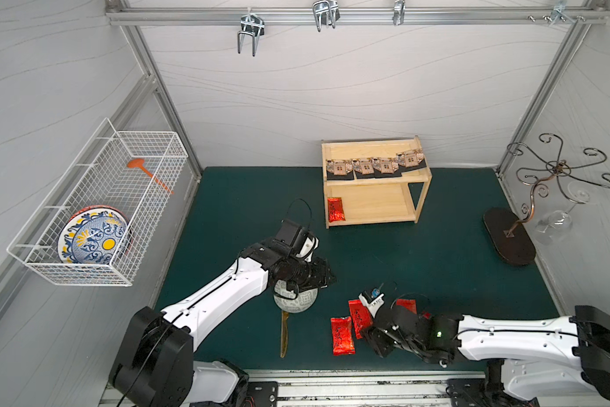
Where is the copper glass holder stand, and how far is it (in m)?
(511, 235), 1.026 m
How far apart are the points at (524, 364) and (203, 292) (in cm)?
59.4
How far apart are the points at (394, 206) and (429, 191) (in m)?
0.172
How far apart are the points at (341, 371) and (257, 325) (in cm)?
24.9
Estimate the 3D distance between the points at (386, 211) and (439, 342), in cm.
54.9
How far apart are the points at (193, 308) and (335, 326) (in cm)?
45.1
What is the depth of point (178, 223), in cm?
113.8
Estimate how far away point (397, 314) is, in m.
0.607
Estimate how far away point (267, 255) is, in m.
0.614
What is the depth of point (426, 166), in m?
0.927
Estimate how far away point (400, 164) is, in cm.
96.2
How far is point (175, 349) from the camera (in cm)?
41.0
